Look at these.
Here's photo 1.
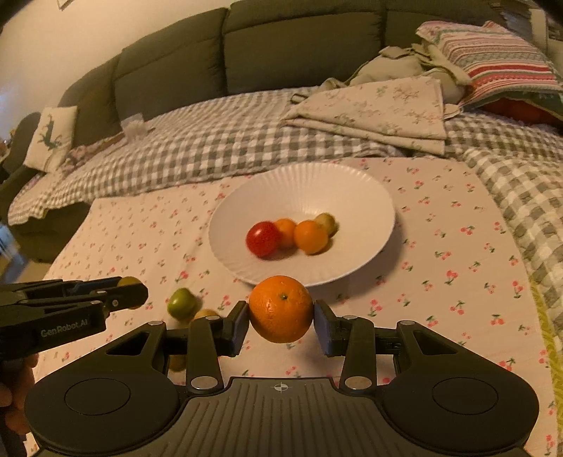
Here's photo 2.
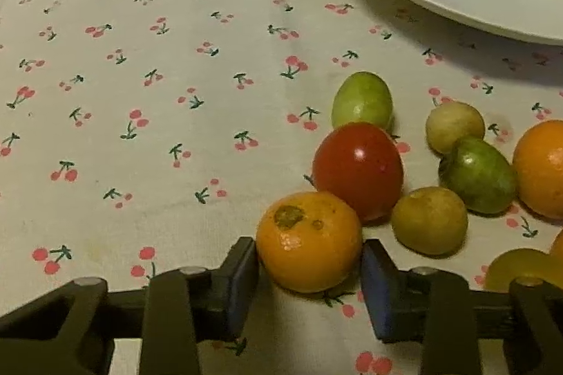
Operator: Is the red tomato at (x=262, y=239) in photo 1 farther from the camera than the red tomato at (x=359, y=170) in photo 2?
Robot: yes
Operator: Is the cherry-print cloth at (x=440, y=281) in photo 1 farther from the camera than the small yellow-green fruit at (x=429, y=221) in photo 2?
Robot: yes
